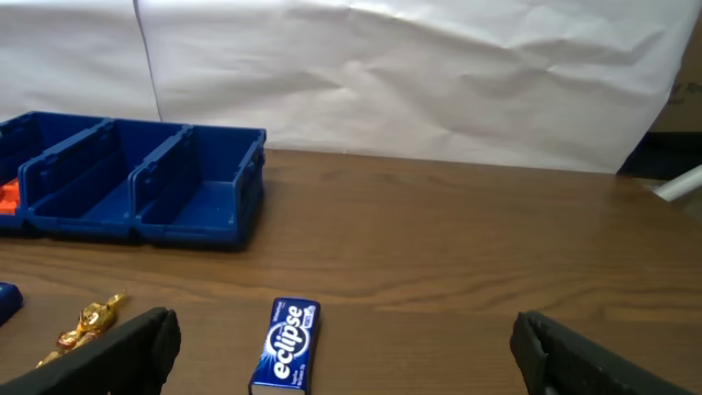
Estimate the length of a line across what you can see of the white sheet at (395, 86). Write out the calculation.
Real span ≈ 80.7 cm
Edges: (156, 86), (670, 86)
Span in pixels = 670 - 156 = 514 px
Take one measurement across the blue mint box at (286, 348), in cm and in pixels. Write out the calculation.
Real span ≈ 3.6 cm
Edges: (263, 345), (313, 352)
Span in pixels = √((313 - 263)² + (352 - 345)²) = 50 px
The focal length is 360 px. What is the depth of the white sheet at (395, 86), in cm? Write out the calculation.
Depth = focal length · real span / span in pixels = 360 · 80.7 / 514 = 56.5 cm
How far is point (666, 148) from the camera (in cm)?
73.5
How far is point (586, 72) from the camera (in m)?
0.55
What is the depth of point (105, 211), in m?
0.41
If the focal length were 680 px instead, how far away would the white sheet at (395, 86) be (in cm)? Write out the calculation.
Depth = focal length · real span / span in pixels = 680 · 80.7 / 514 = 106.8 cm
